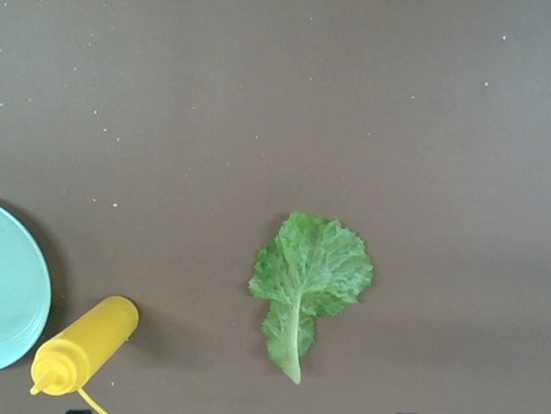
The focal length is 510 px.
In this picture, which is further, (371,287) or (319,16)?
(371,287)

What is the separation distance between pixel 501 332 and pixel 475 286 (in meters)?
0.061

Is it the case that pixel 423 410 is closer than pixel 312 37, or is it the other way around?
pixel 312 37

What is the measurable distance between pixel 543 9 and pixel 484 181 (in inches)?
6.75

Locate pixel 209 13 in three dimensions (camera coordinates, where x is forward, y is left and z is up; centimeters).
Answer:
(50.9, 6.4, 18.7)

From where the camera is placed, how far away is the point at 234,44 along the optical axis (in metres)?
0.512

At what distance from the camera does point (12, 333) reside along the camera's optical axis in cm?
54.9

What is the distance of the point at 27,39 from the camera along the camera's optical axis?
20.41 inches

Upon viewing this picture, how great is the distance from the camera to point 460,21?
0.501m

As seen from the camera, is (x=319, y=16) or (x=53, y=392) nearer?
(x=53, y=392)

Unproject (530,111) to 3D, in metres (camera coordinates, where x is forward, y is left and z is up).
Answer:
(0.509, -0.254, 0.094)

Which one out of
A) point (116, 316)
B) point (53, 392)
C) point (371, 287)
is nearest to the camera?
point (53, 392)

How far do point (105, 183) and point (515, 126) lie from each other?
16.58 inches

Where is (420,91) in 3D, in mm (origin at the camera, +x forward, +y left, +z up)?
(511, -144, 113)

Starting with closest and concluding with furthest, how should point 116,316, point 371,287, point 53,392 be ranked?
point 53,392, point 116,316, point 371,287

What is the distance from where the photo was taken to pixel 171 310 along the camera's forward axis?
1.802 ft

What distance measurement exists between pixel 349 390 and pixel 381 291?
11.8 cm

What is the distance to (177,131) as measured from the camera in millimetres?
525

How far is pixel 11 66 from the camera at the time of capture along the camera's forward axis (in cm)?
52.2

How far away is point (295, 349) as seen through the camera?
1.686 ft

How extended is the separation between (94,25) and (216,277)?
27.9cm

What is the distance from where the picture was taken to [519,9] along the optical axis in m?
0.498

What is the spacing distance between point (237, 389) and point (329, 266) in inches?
6.97
